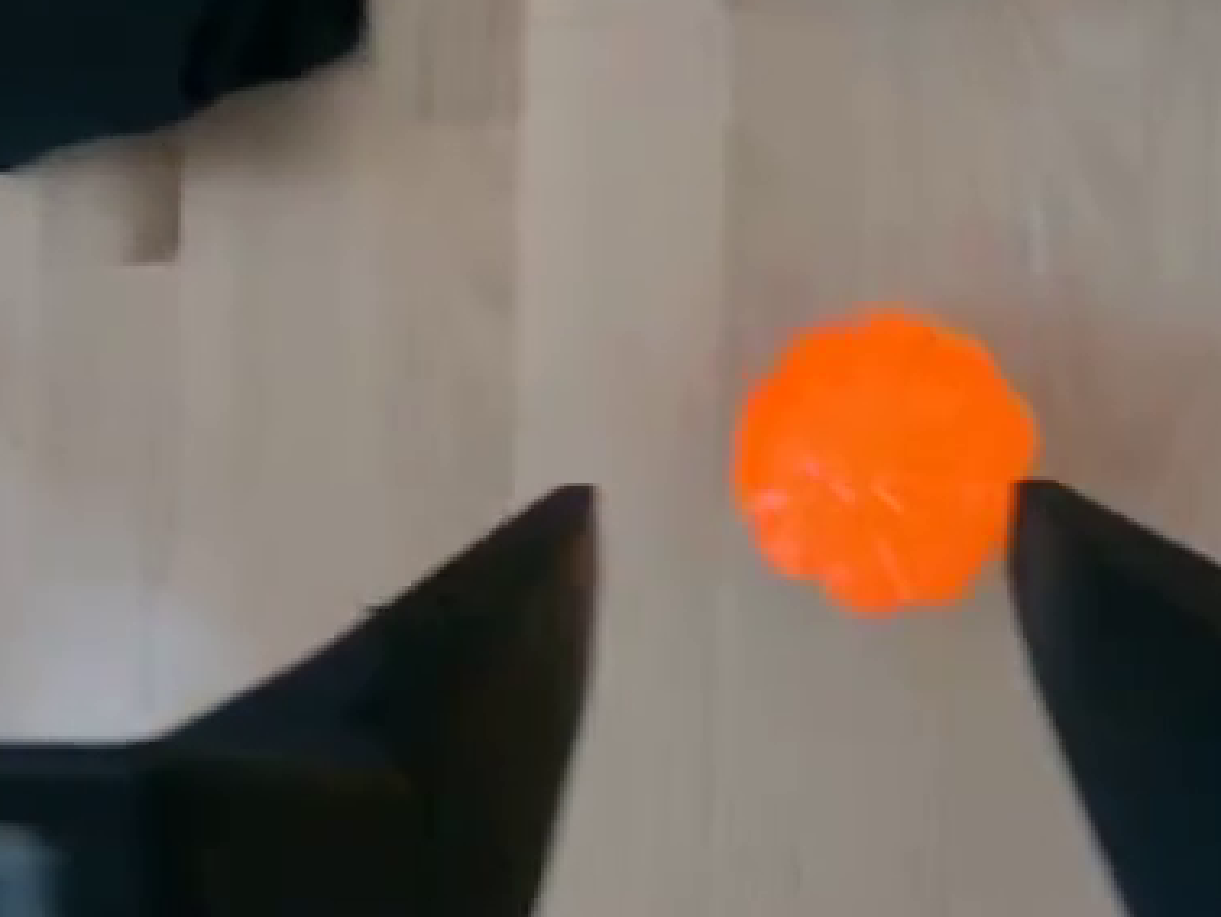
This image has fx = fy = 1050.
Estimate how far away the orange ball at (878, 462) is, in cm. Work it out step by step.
Real size ≈ 4.9 cm
Opposite edges: (832, 598), (928, 320)
Apparent size = √((928 - 832)² + (598 - 320)²) = 294 px
Depth = focal length · real size / apparent size = 1050 · 4.9 / 294 = 17.5 cm
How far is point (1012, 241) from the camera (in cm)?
19.6
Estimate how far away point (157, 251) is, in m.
0.262
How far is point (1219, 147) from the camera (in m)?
0.184
